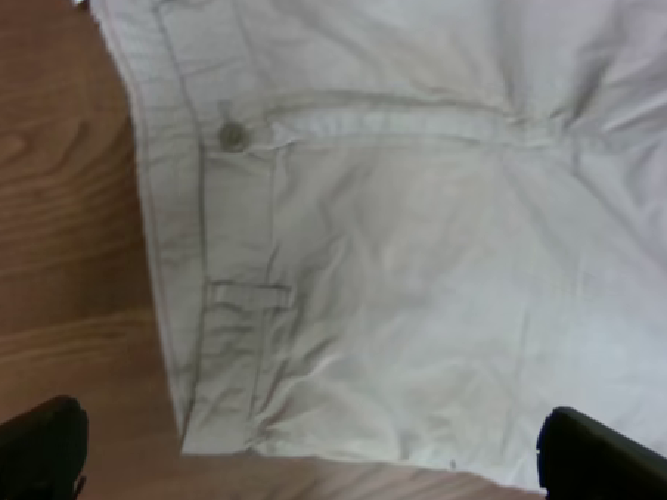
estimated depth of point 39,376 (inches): 13
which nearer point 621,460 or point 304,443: point 621,460
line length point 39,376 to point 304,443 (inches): 8
